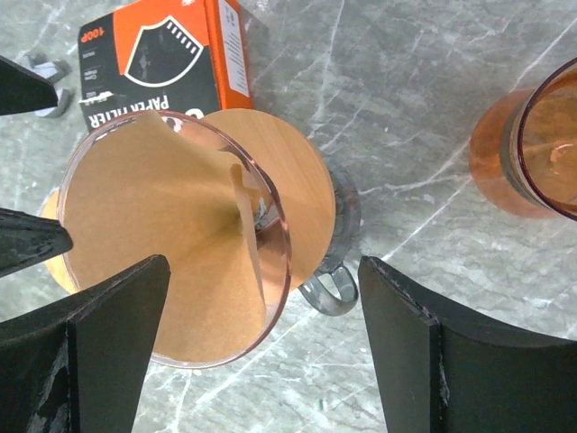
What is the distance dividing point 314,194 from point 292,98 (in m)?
0.139

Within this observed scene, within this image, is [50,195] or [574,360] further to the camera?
[50,195]

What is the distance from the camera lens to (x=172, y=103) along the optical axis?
1.001ft

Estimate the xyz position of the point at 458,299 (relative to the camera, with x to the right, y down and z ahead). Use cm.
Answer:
(13.0, 6.4, 30.2)

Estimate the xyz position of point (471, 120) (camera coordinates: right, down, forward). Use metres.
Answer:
(0.133, -0.070, 0.286)

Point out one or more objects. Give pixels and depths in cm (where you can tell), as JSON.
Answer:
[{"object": "clear glass mug", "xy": [331, 293]}, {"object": "dripper", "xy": [279, 236], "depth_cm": 15.0}]

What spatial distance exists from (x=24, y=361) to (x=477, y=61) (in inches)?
12.26

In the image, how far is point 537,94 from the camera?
0.528 ft

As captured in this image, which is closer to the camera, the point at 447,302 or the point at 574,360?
the point at 574,360

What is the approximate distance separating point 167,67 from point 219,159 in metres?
0.185

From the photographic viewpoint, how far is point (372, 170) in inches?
12.31

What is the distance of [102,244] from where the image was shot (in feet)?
0.620

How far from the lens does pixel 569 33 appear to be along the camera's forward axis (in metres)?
0.261

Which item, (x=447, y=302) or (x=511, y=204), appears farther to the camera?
(x=511, y=204)

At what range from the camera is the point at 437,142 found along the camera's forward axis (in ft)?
0.968

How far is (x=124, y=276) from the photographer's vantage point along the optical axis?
0.378ft

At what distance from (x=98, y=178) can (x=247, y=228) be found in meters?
0.081

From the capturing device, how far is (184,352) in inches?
6.88
